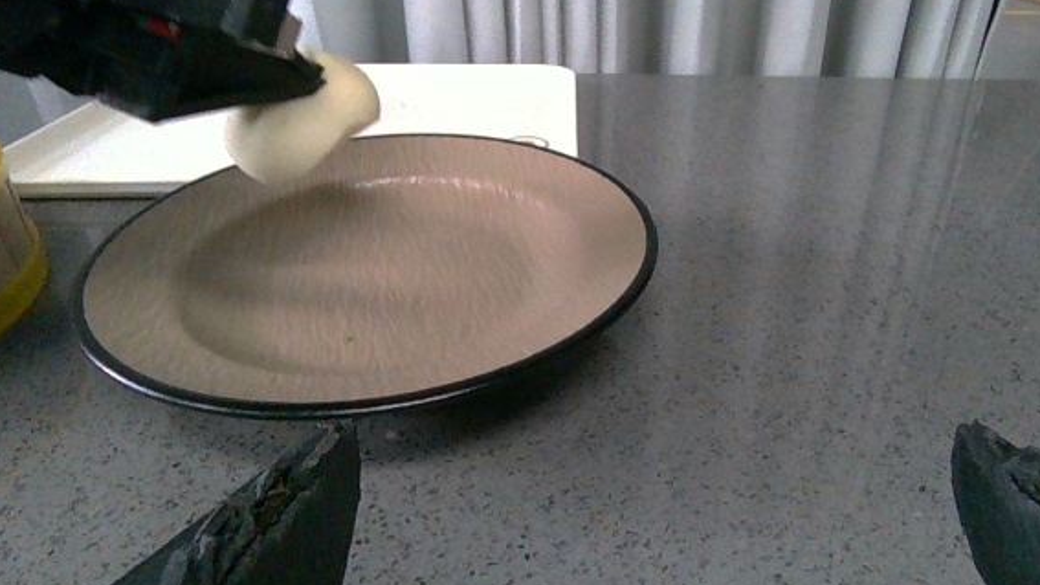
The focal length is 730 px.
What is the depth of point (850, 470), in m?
0.25
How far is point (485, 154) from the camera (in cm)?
38.1
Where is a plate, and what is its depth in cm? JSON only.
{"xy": [426, 266], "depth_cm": 33.2}
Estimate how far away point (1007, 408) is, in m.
0.29
